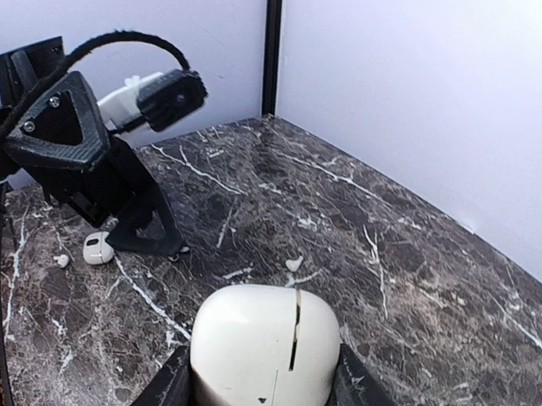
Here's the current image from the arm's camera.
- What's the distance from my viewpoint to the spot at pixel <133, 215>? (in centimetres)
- Around 22.2 centimetres
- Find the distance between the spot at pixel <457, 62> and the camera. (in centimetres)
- Around 42.6 centimetres
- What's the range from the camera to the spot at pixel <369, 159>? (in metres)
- Around 0.664 metres
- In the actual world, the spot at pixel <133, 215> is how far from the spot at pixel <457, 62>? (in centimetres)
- Around 54.3 centimetres
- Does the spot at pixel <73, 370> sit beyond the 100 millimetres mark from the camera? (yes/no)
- Yes
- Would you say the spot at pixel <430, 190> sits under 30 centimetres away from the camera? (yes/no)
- No
